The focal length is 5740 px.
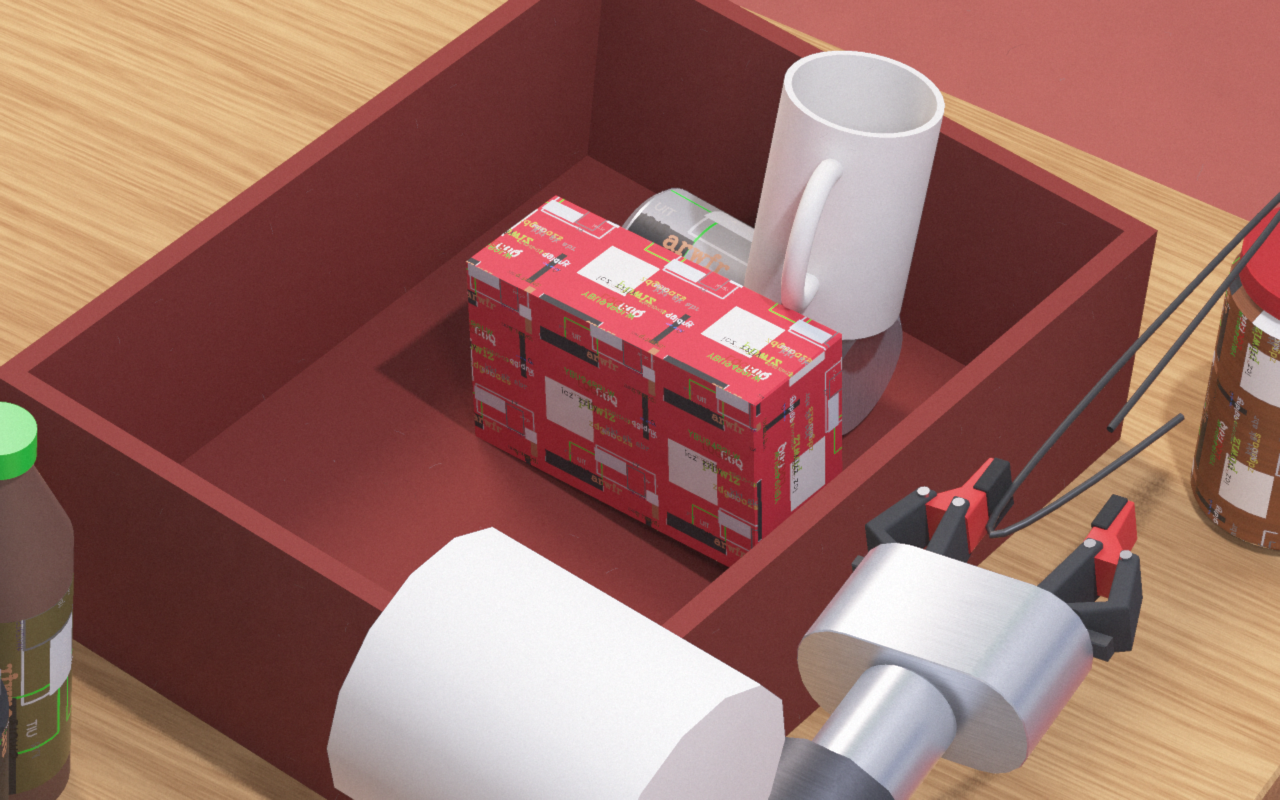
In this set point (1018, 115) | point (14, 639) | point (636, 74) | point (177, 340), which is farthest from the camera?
point (1018, 115)

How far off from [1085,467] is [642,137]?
263 mm

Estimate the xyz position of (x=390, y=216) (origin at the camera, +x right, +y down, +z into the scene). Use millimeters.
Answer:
(-109, -80, 2499)

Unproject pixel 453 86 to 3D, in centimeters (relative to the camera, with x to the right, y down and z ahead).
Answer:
(-8.1, -13.6, 249.0)

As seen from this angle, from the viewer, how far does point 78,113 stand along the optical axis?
262.3cm

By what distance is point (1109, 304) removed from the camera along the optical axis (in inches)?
95.57

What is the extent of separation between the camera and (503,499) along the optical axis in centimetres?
244.9

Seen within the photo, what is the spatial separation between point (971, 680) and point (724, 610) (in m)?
0.203

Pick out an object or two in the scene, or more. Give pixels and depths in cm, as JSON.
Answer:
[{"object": "box", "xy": [651, 380], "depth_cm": 237.5}]

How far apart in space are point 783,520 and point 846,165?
151mm

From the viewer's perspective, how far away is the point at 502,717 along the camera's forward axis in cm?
183.8

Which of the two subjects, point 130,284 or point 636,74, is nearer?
point 130,284

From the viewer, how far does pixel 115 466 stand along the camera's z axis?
2288 mm

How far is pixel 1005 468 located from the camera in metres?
2.164

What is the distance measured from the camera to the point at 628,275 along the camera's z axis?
7.898 ft

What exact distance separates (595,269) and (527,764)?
603 millimetres

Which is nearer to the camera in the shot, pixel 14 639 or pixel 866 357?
pixel 14 639

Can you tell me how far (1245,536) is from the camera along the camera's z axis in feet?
8.070
